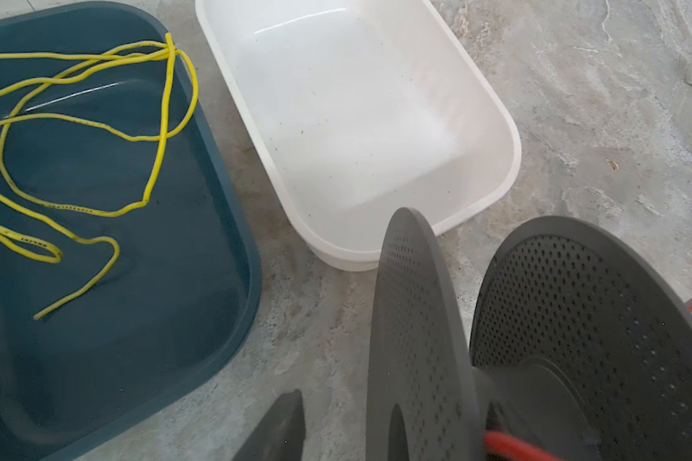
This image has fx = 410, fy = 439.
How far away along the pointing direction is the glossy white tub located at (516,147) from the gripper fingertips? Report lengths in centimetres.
Approx. 19.2 cm.
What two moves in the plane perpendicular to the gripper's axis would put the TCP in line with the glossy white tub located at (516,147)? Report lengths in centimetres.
You'd move 8.6 cm right and 2.0 cm down.
